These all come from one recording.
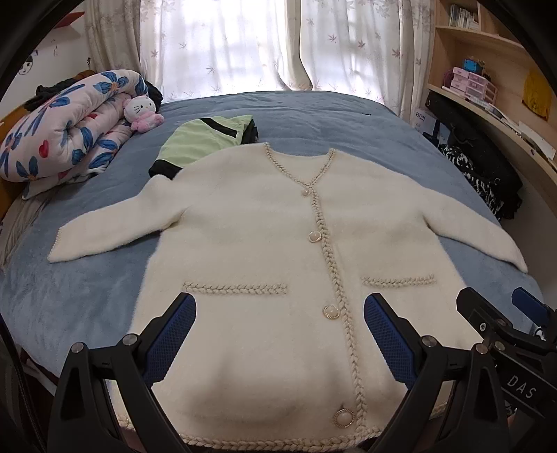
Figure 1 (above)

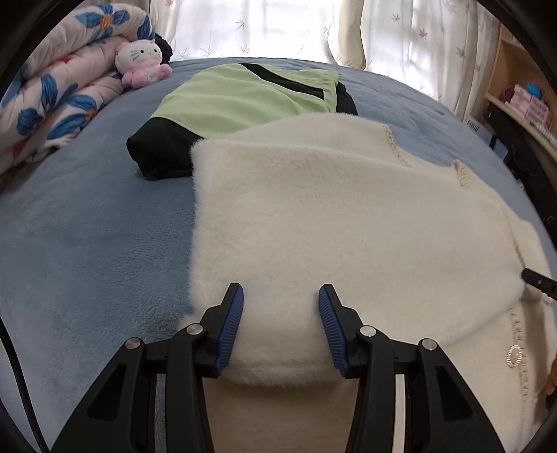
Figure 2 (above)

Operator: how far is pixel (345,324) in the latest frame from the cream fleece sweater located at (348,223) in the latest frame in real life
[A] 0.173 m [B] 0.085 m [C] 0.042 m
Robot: B
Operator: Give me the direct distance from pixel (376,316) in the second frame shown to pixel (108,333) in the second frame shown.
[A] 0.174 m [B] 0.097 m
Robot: A
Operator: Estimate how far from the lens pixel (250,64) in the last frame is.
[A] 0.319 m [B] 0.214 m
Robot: A
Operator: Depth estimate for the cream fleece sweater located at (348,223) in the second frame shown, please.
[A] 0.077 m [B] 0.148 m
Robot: B
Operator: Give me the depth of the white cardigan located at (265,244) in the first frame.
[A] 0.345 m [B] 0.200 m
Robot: A
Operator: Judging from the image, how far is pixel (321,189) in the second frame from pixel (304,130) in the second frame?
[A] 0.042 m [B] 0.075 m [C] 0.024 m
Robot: B
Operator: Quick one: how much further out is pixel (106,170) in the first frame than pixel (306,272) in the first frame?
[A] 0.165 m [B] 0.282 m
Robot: B
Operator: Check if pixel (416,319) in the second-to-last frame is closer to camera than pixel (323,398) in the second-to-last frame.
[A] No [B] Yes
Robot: A
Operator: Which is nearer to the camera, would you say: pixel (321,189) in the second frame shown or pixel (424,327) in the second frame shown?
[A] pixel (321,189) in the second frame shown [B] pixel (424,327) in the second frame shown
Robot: B
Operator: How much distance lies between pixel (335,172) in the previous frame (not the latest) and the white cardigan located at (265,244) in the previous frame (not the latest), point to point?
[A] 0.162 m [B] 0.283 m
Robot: B
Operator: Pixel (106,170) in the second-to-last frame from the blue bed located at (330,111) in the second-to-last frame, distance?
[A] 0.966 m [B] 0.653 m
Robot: A
